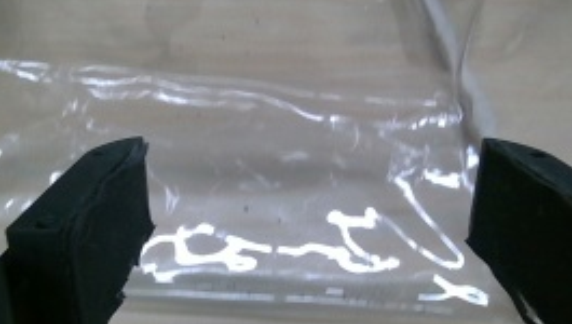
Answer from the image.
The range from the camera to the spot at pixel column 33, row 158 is 7.0 inches.
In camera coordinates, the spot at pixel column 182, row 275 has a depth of 6.3 inches.
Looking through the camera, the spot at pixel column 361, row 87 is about 8.7 inches away.
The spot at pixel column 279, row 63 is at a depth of 8.8 inches.
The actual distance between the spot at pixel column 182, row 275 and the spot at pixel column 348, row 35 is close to 5.9 inches.
